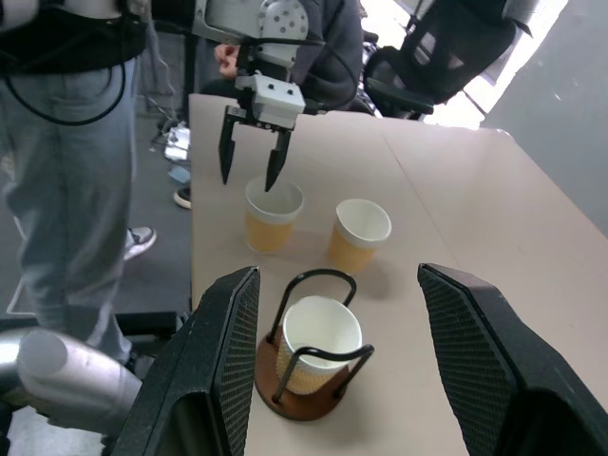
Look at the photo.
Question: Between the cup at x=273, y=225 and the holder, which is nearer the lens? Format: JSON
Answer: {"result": "holder"}

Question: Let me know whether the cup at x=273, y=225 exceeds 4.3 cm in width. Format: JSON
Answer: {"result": true}

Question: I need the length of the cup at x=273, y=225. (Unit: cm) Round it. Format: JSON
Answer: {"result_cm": 9}

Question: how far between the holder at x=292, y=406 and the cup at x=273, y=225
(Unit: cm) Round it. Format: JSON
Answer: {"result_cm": 20}

